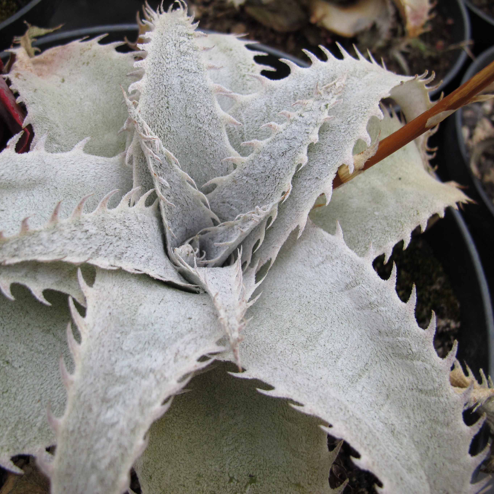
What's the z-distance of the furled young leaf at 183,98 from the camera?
Around 123 mm.
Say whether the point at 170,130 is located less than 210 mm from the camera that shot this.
Yes
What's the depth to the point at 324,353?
108 mm from the camera.
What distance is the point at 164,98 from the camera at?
It's roughly 122 mm from the lens.
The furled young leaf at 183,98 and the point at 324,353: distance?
Straight line: 63 mm.
